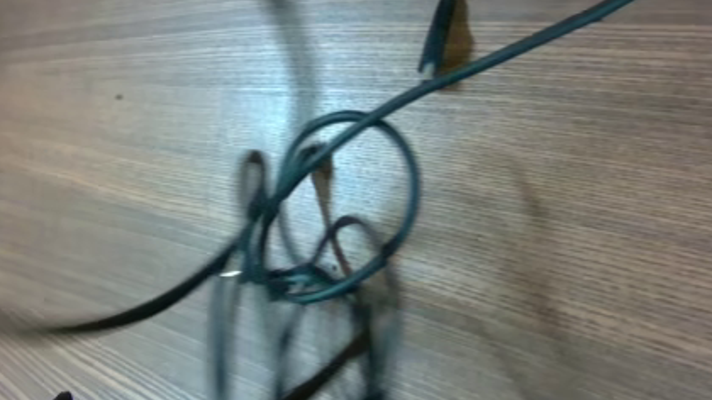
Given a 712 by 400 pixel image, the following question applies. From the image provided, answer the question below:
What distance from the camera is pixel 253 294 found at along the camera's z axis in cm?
36.6

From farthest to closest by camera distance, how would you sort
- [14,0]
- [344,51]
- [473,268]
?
[14,0]
[344,51]
[473,268]

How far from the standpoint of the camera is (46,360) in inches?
18.28

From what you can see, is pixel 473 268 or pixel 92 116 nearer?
pixel 473 268

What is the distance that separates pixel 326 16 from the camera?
0.36m

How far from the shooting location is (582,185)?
0.28m

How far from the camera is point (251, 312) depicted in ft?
1.20

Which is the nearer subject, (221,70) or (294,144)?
(294,144)

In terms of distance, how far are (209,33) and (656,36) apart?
29.0cm

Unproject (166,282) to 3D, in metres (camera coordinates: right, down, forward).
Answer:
(-0.144, 0.062, 0.405)

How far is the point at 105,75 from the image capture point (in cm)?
46.4

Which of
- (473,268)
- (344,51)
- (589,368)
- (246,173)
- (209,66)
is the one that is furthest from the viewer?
(209,66)

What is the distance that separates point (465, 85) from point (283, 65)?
0.420ft

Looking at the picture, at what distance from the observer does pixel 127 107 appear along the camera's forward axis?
44.5cm

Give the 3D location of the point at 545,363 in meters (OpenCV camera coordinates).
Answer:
(0.095, 0.083, 0.280)

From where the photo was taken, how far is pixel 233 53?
0.40m

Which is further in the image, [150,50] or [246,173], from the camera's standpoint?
[150,50]

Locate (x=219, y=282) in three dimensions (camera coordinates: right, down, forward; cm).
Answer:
(-9.7, 5.8, 38.1)

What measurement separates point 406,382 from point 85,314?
0.29 metres

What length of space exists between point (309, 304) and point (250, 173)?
101 millimetres

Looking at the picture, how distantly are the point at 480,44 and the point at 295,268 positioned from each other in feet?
0.57

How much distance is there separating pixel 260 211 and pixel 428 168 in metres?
0.12

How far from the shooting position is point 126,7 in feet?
1.50
